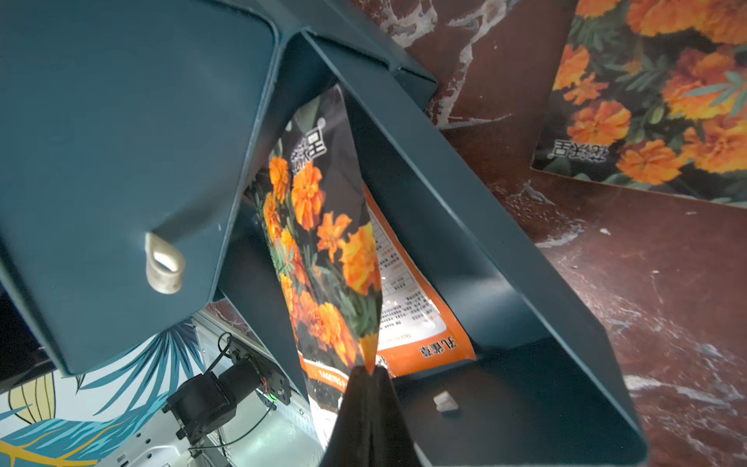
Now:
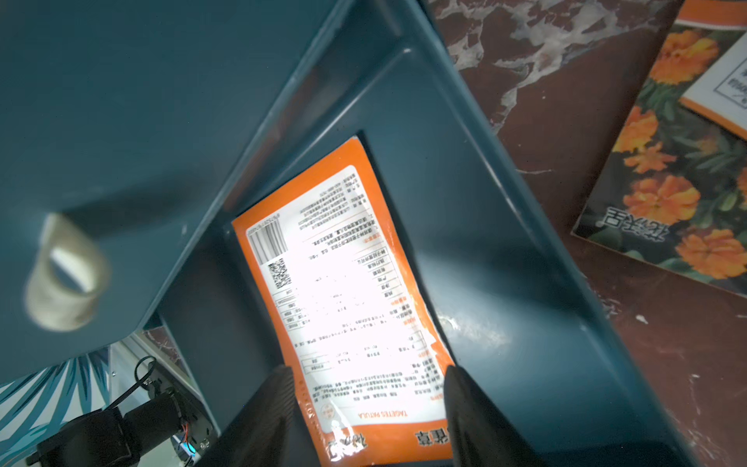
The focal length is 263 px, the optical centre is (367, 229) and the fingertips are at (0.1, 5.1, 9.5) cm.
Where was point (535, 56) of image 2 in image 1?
[482, 9]
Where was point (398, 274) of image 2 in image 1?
[383, 231]
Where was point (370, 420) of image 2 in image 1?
[387, 345]
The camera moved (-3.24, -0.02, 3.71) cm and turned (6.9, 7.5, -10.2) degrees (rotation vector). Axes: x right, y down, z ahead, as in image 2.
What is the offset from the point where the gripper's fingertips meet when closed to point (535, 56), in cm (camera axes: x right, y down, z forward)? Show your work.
Match in image 1: (482, 9)
Lens distortion: small
With the camera's turn undone = (482, 9) rotated by (-6.9, -7.5, 10.2) degrees = (465, 85)
Parallax in x = 465 - 535 = -70 px
Pixels from centre = 465 - 367 = 98 px
Depth = (focal length × move right - pixels from centre × move ahead) / parallax = (263 × (-3.24) - 98 × 3.71) / (-70) = (-852.12 - 363.58) / (-70) = -1215.7 / (-70) = 17.4 cm
Right of the camera ≈ 11.2 cm
Down from the camera ≈ -10.7 cm
Offset = (right, down, depth) - fingertips = (11.2, -10.7, 17.4) - (0.1, 5.1, 9.5) = (11.1, -15.8, 7.9) cm
Is that point where the fingertips would close? no
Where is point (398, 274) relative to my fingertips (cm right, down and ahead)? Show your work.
Match in image 1: (383, 231)
Lens distortion: small
With the camera's turn undone = (383, 231) rotated by (-6.9, -7.5, 10.2) degrees = (345, 263)
Parallax in x = 345 - 398 = -53 px
Pixels from centre = 345 - 367 = -22 px
Depth = (focal length × move right - pixels from centre × move ahead) / parallax = (263 × (-3.24) - (-22) × 3.71) / (-53) = (-852.12 - (-81.62)) / (-53) = -770.5 / (-53) = 14.5 cm
Right of the camera ≈ 1.7 cm
Down from the camera ≈ 2.3 cm
Offset = (right, down, depth) - fingertips = (1.7, 2.3, 14.5) - (0.1, 5.1, 9.5) = (1.6, -2.8, 5.0) cm
Is that point where the fingertips would close? no
